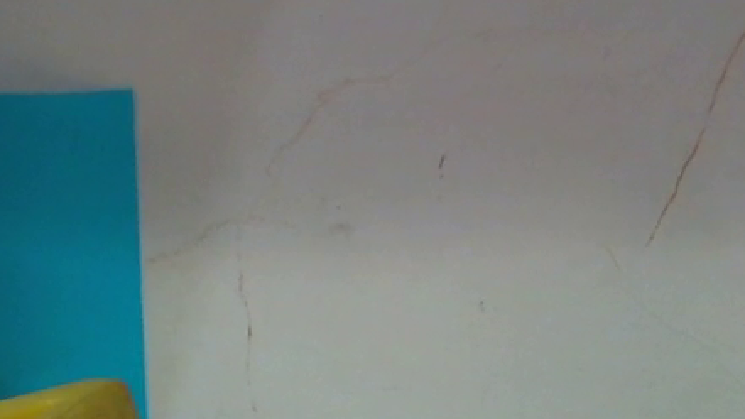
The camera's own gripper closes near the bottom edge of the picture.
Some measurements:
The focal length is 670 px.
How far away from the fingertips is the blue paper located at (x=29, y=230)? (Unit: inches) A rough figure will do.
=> I estimate 8 in.
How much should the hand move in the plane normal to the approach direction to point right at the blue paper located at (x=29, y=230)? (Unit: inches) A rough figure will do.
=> Shift 6 in left and 2 in down.
